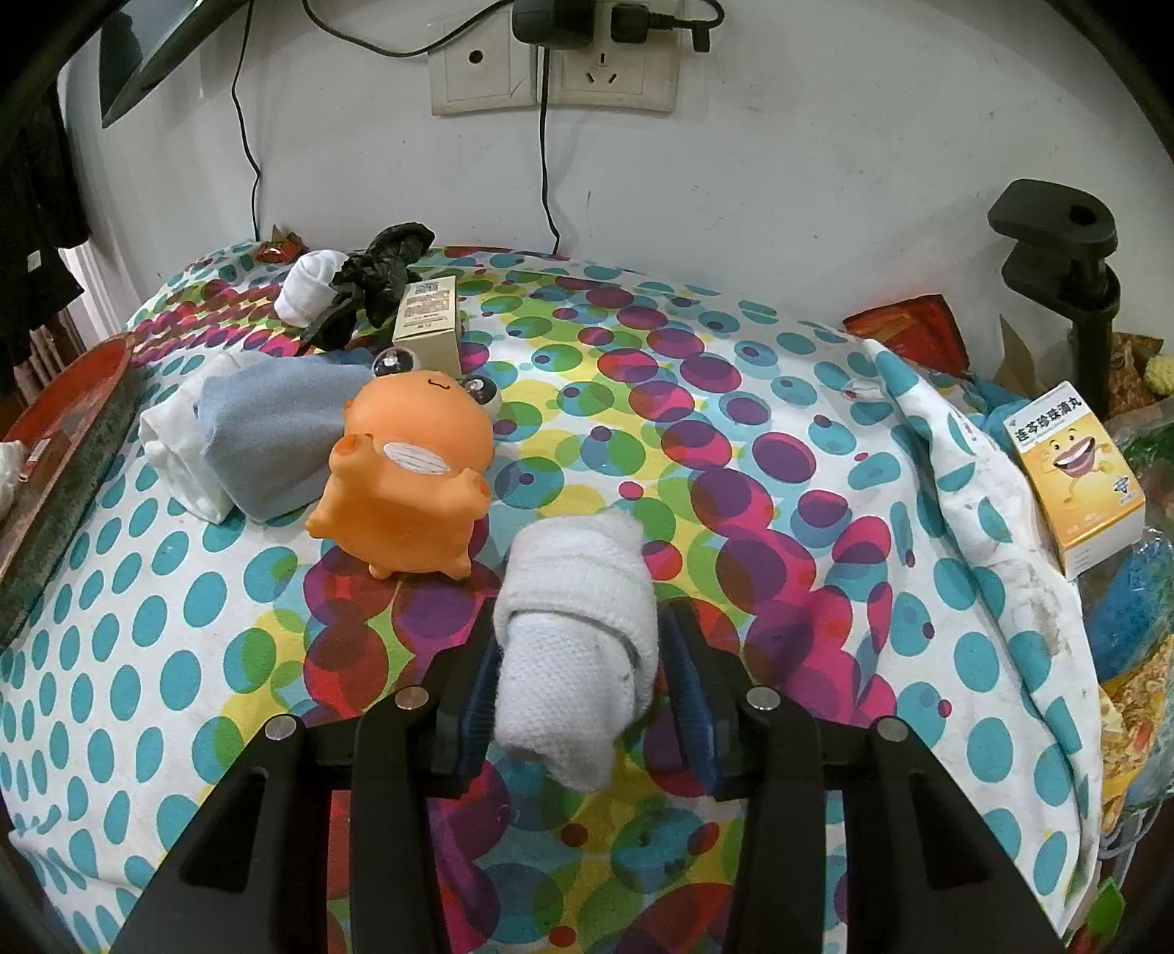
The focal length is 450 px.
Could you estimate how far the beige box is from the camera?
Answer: 0.181 m.
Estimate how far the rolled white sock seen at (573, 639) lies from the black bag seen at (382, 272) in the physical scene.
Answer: 0.194 m.
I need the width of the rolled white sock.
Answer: 0.031 m.
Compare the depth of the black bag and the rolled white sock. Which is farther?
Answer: The black bag.
